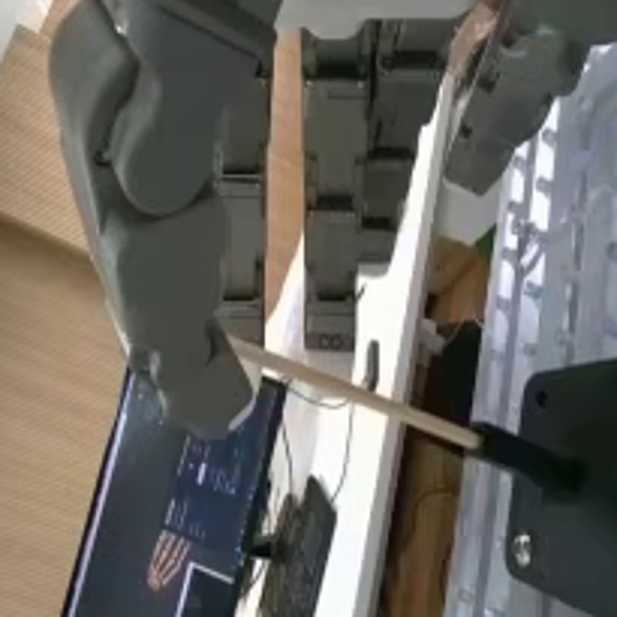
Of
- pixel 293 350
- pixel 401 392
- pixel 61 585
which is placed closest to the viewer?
pixel 401 392

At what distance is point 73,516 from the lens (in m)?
2.20

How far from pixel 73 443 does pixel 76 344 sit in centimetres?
41.5

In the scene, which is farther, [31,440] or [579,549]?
[31,440]

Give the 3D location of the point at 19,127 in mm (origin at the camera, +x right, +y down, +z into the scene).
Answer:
(-1597, -752, 2282)

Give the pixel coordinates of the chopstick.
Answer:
(374,404)

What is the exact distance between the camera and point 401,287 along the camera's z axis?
604 millimetres

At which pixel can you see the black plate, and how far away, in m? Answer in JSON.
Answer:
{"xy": [591, 501], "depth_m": 0.150}

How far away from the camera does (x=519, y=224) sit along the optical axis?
0.26m

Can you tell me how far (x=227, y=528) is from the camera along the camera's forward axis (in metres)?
0.82

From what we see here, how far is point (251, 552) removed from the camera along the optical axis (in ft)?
2.68

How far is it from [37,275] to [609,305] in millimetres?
2732

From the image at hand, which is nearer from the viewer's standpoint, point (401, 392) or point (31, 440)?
point (401, 392)

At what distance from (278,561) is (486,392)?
70.4 centimetres

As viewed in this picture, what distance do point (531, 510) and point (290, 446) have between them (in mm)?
900

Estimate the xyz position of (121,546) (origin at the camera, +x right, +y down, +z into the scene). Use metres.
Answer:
(-0.369, 0.355, 0.806)

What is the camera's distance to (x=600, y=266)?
0.667ft

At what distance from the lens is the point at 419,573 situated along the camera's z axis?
5.126 feet

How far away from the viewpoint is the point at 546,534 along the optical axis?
0.543ft
